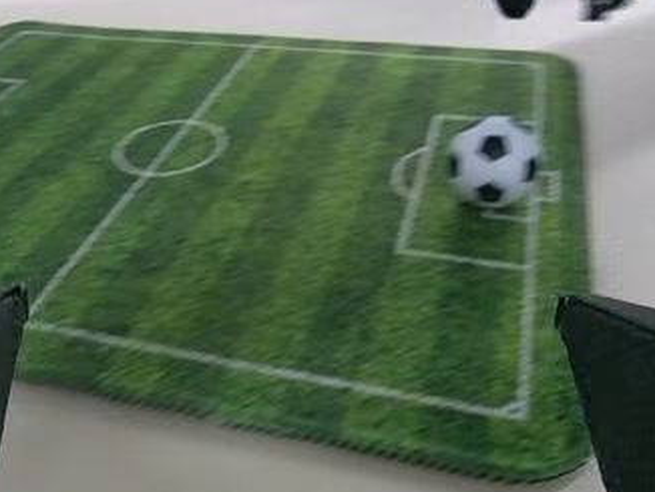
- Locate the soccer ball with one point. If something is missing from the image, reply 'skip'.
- 497,157
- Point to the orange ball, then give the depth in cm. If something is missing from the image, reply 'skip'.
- skip
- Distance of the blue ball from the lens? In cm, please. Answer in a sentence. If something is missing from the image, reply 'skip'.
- skip
